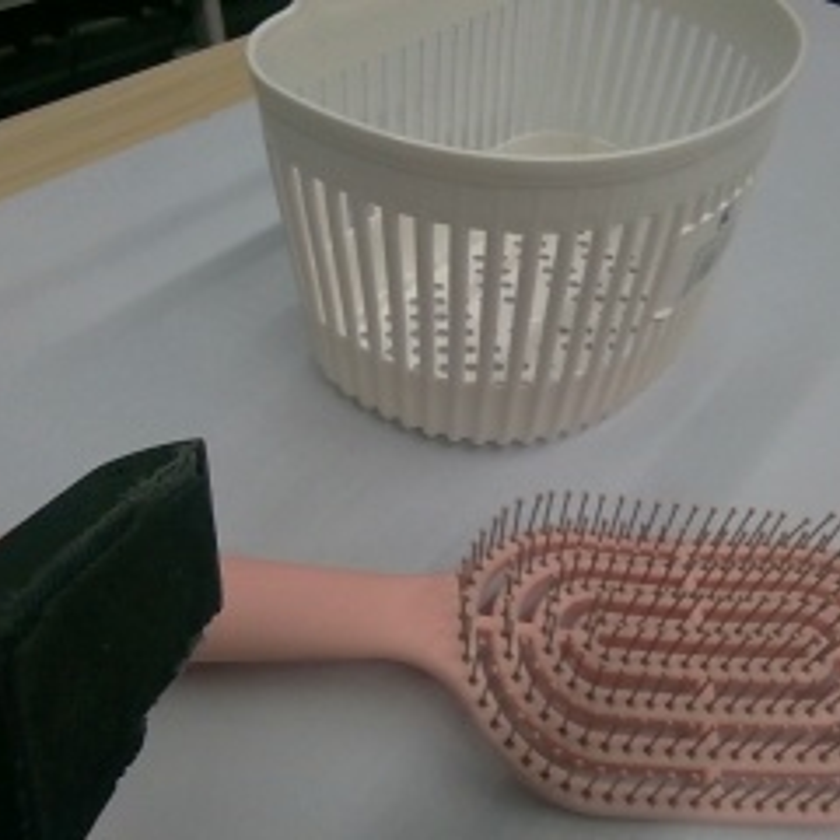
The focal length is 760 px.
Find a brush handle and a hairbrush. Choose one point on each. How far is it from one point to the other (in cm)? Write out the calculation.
Brush handle: pixel (306, 614), depth ≈ 16.9 cm
Hairbrush: pixel (701, 670), depth ≈ 18.1 cm
Difference across the image ≈ 9.3 cm
Depth difference = 18.1 - 16.9 = 1.2 cm
Distance = sqrt(difference across the image^2 + depth difference^2) = sqrt(9.3^2 + 1.2^2) = 9.4 cm
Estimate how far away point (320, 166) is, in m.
0.170
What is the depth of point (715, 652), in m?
0.185
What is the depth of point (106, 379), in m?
0.238
